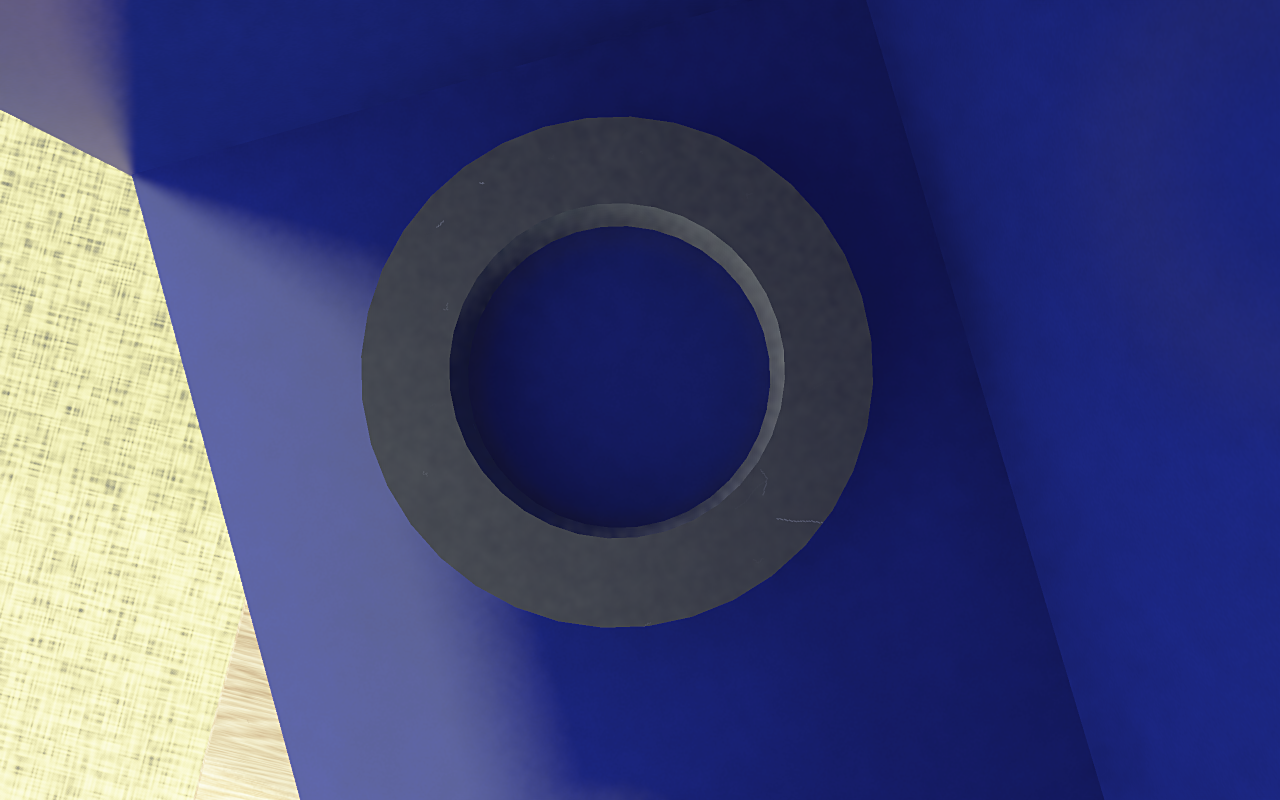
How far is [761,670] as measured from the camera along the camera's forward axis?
0.237 metres

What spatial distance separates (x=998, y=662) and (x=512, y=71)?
19.2cm

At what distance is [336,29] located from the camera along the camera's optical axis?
19.9 centimetres

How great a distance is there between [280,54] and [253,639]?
1.271ft

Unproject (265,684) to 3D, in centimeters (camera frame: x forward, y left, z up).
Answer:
(50.7, 19.9, -15.1)

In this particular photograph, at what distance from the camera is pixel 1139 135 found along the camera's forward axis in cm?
14.6

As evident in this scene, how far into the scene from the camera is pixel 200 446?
4.081 feet

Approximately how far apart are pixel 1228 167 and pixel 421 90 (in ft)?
0.594

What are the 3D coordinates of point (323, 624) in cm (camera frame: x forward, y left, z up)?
(23.8, 7.9, -5.6)

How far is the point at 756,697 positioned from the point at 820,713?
0.054ft

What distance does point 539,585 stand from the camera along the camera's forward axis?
21.4cm

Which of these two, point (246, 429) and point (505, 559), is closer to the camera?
point (505, 559)

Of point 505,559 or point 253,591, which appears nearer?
point 505,559

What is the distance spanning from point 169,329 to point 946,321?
48.27 inches

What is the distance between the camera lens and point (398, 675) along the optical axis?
23.7 cm

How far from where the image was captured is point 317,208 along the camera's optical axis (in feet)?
0.791

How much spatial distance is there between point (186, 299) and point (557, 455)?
101mm

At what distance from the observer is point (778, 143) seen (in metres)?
0.242

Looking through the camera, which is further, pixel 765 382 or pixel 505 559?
pixel 765 382

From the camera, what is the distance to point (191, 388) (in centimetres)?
23.9

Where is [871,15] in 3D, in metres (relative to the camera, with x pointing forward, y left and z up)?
(0.242, -0.059, 0.098)
